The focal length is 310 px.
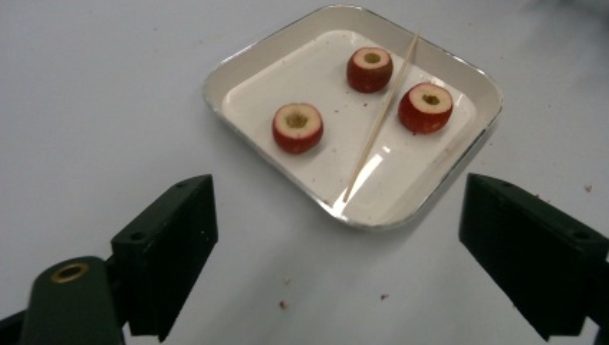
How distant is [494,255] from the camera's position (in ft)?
0.268

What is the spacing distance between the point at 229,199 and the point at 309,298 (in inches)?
2.63

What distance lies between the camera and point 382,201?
170 mm

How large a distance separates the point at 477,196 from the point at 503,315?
92mm

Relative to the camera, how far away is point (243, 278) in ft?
0.484

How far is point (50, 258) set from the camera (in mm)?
149

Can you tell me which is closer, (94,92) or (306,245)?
(306,245)

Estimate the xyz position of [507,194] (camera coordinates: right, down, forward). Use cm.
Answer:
(5.1, 0.6, 7.8)

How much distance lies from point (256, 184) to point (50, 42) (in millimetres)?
205

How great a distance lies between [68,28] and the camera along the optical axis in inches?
9.64

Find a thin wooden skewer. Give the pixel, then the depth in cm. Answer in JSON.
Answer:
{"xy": [381, 114], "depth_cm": 19.8}

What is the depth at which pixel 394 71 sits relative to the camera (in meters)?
0.229

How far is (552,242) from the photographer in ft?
0.212

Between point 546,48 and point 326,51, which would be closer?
point 326,51

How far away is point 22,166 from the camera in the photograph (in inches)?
6.92

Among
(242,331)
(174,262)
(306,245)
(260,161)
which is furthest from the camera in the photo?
(260,161)

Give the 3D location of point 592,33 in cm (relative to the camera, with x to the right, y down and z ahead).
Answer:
(25.0, -12.1, 27.0)

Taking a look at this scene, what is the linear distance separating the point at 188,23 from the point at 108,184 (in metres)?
0.154
